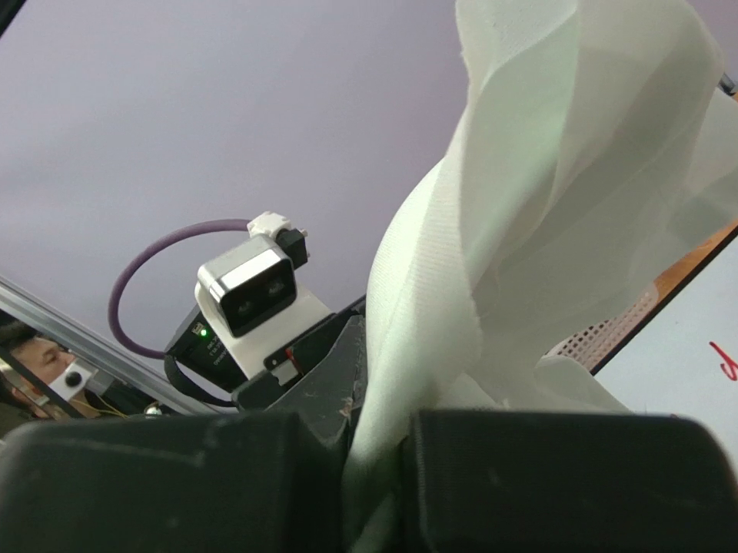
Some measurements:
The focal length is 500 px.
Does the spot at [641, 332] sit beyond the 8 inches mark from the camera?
Yes
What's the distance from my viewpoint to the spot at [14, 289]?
Approximately 31.0 inches
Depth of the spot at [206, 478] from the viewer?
Approximately 1.3 inches
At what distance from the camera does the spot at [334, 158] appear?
Approximately 31.5 inches
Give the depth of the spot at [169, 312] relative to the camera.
Approximately 32.5 inches
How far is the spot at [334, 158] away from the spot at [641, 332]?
Approximately 21.2 inches
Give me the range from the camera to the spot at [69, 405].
Approximately 28.9 inches
